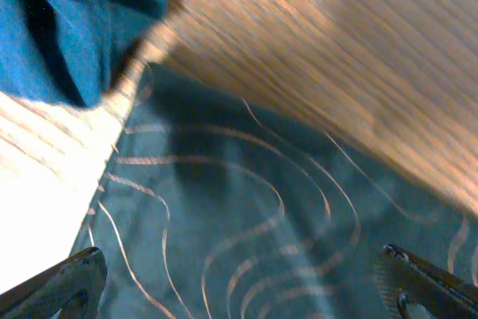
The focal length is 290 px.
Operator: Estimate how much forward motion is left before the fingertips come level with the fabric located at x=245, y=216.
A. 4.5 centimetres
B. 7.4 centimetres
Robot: A
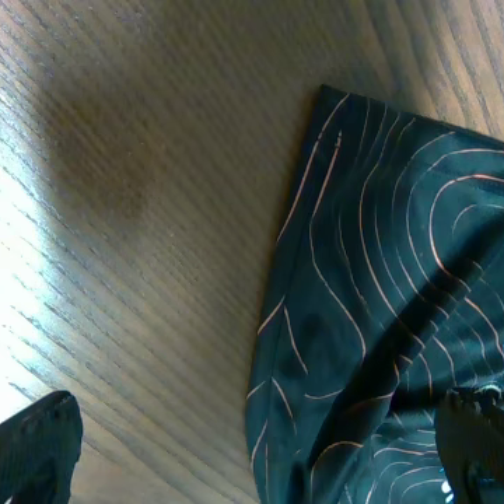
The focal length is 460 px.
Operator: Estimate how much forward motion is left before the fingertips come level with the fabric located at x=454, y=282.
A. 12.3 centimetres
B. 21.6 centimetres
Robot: A
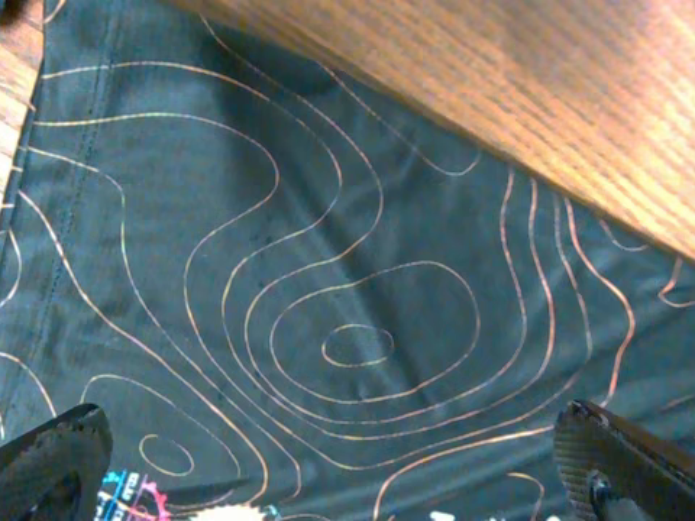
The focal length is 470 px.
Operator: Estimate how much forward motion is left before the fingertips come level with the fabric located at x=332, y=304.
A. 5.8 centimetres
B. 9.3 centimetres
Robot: B
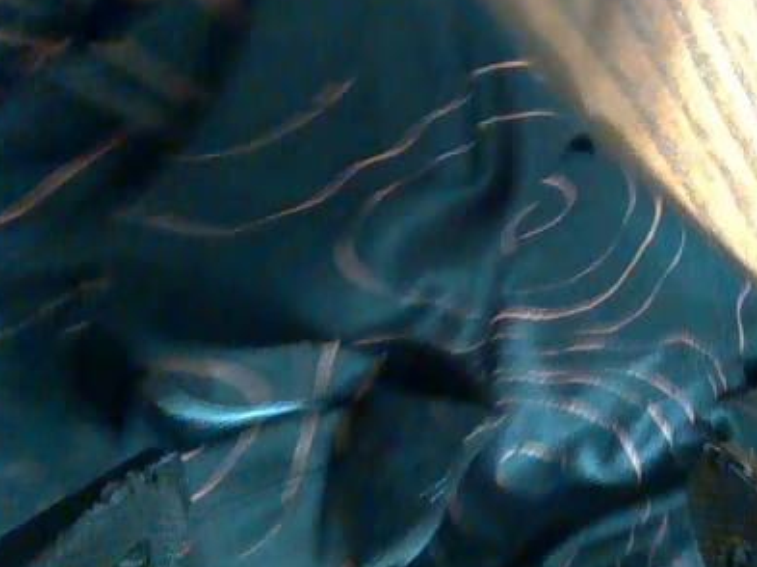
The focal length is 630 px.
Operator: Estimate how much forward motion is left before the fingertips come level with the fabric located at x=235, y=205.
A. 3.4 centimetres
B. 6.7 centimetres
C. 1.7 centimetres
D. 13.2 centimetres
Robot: A
